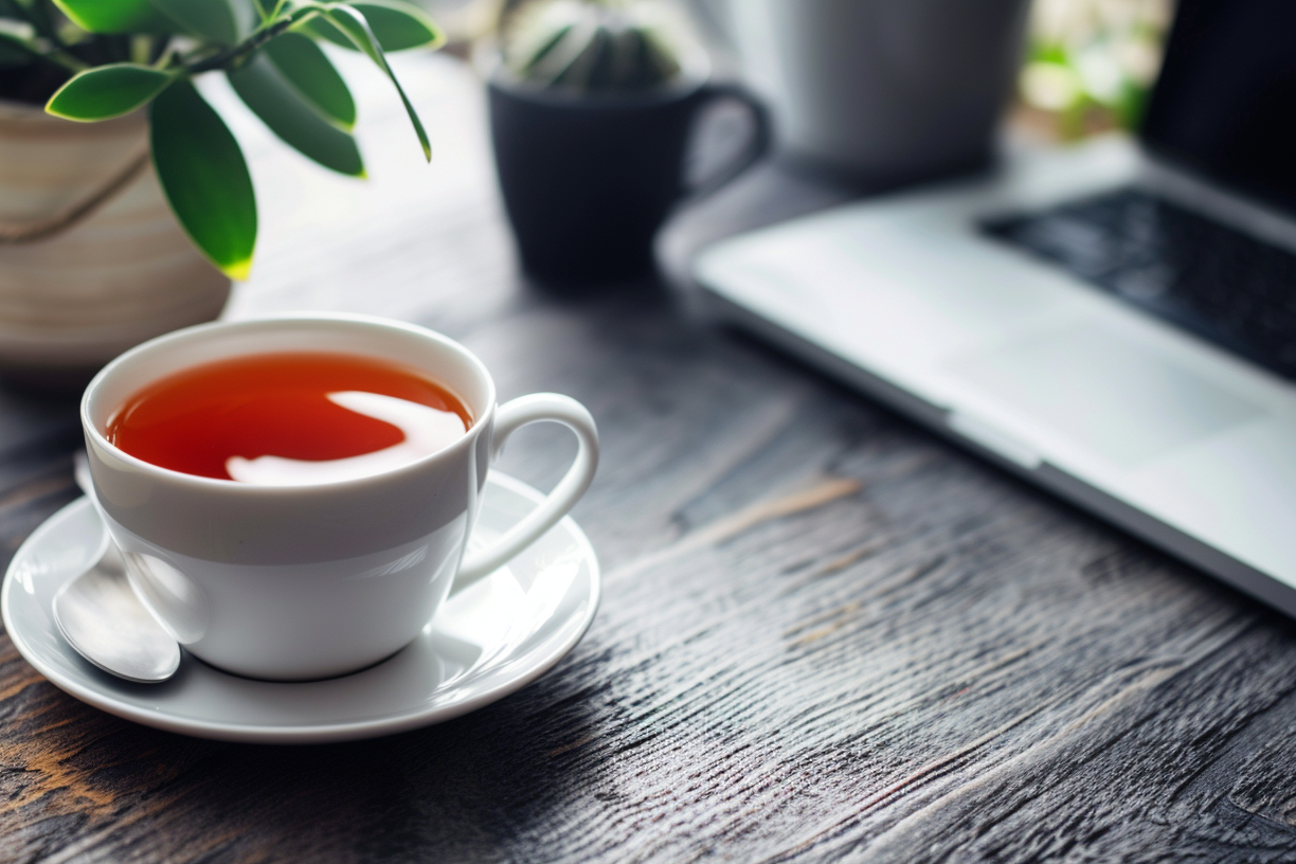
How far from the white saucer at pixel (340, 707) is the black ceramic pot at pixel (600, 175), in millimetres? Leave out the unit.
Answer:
291
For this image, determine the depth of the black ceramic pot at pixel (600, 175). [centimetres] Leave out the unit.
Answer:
58.7
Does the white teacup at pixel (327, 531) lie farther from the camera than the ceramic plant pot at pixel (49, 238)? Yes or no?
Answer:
No
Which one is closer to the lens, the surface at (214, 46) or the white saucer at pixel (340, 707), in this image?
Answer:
white saucer at pixel (340, 707)
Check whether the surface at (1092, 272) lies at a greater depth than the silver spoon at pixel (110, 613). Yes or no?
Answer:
Yes
